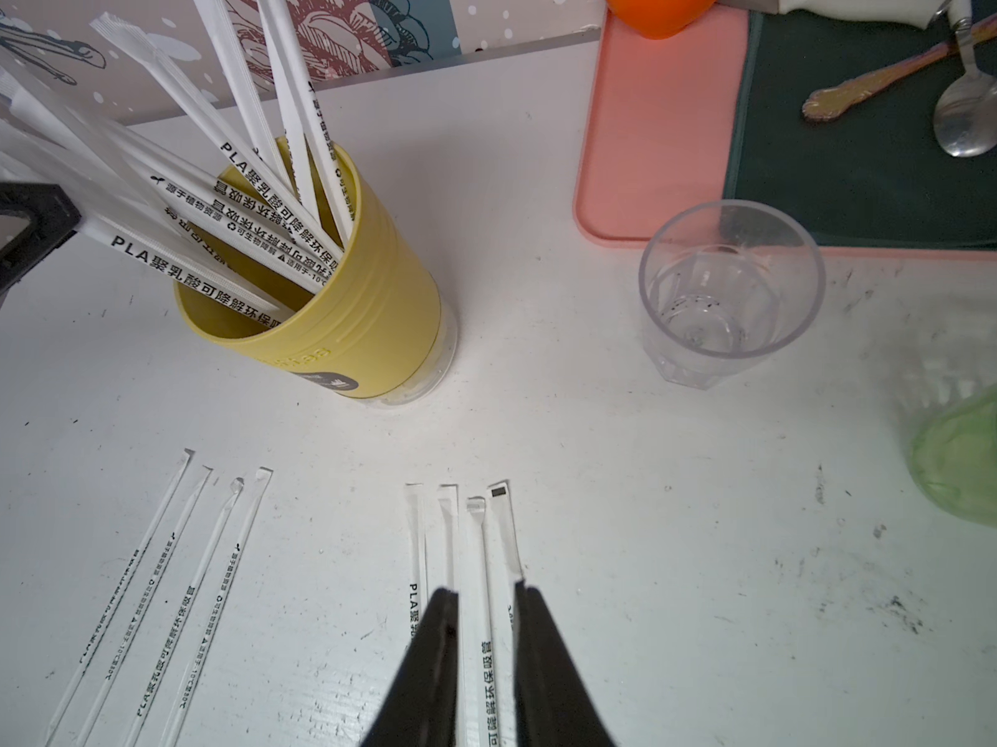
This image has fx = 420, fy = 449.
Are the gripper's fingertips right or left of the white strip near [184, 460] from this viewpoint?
right
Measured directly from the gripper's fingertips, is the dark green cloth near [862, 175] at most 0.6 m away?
yep
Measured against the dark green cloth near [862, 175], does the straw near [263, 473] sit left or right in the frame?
left
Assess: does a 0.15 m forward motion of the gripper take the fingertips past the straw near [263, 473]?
nope
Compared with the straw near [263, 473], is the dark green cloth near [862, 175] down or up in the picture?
up
